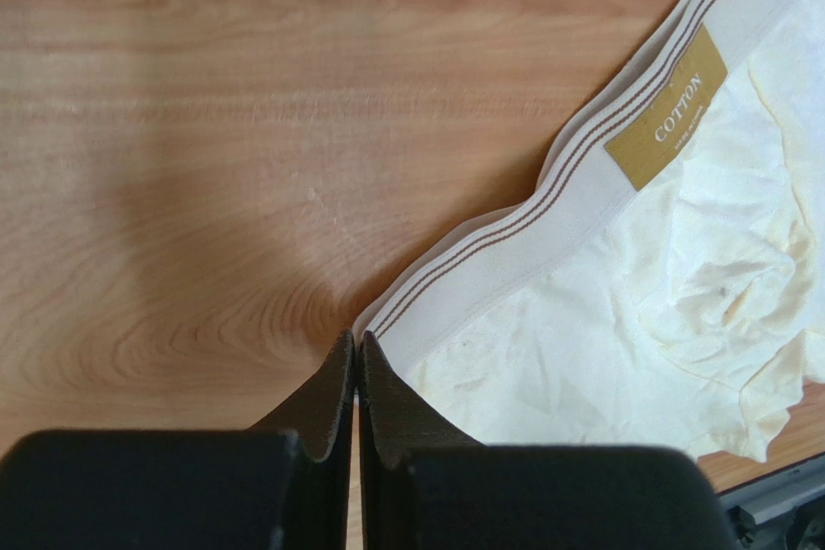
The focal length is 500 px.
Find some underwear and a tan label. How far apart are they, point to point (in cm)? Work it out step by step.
Underwear: pixel (616, 315), depth ≈ 20.9 cm
Tan label: pixel (643, 147), depth ≈ 17.4 cm
Offset across the image ≈ 6.2 cm
Depth offset = 20.9 - 17.4 = 3.5 cm
Total distance = sqrt(offset across the image^2 + depth offset^2) = sqrt(6.2^2 + 3.5^2) = 7.1 cm
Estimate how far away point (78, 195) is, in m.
0.122
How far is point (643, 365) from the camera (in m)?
0.229
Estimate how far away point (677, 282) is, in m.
0.215
